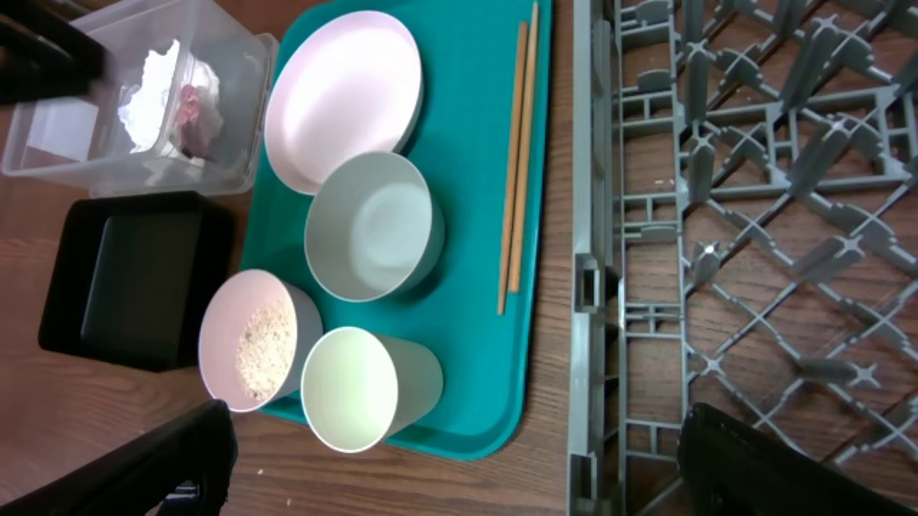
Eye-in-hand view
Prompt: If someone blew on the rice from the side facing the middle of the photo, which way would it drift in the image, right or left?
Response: Left.

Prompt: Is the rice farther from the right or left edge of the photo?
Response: Right.

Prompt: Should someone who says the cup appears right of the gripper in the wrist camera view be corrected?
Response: Yes.

